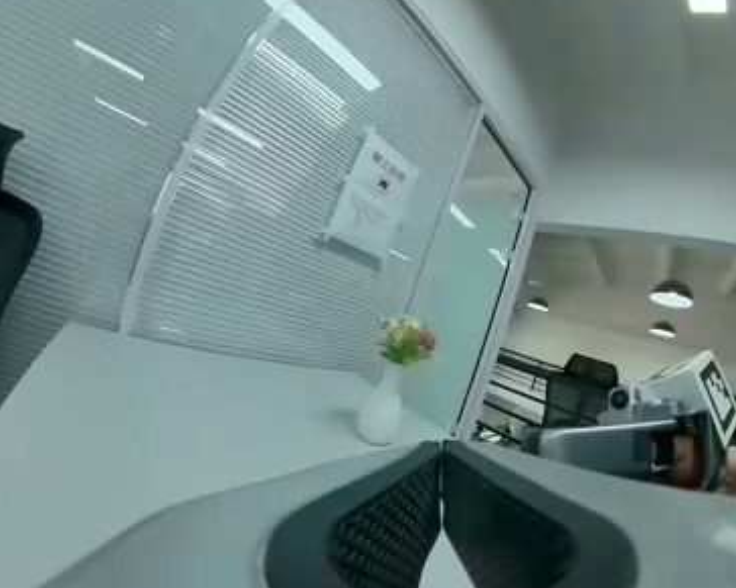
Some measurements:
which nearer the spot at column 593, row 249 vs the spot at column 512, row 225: the spot at column 512, row 225
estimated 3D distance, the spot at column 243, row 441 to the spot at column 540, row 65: 3.0 meters
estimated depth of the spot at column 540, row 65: 1.9 meters
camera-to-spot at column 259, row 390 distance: 0.8 meters
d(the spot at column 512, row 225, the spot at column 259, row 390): 2.0 meters
